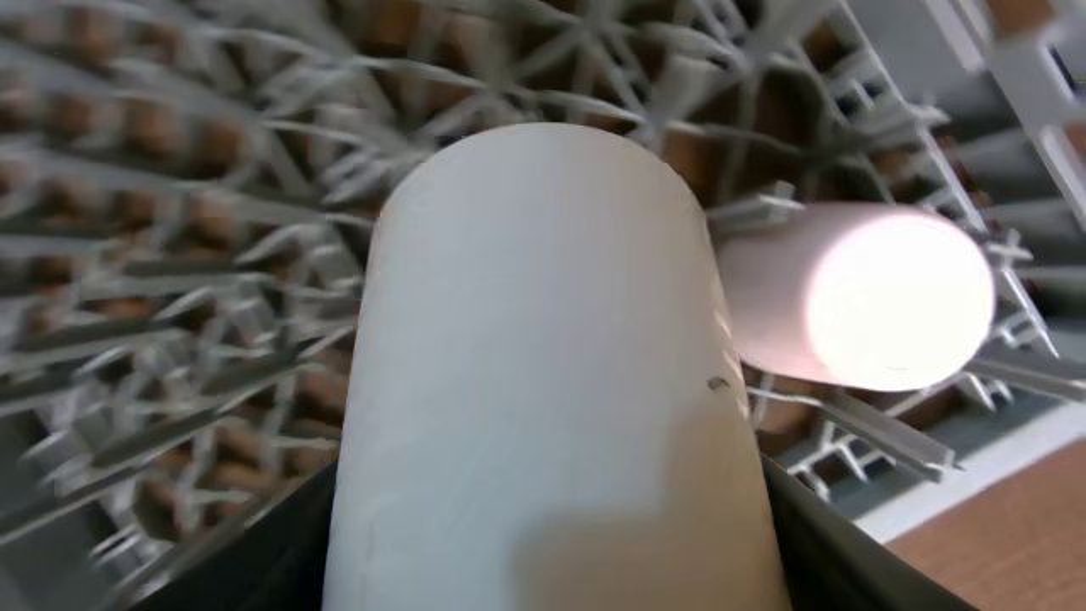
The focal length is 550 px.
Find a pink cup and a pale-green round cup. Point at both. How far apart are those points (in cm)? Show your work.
Pink cup: pixel (857, 297), depth ≈ 16.2 cm
Pale-green round cup: pixel (543, 340), depth ≈ 7.2 cm
Gap across the image ≈ 9.4 cm
Depth gap = 16.2 - 7.2 = 9.0 cm
Straight-line distance = sqrt(gap across the image^2 + depth gap^2) = sqrt(9.4^2 + 9.0^2) = 13.0 cm
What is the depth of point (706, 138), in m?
0.27
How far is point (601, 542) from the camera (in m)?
0.06
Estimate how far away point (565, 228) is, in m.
0.08
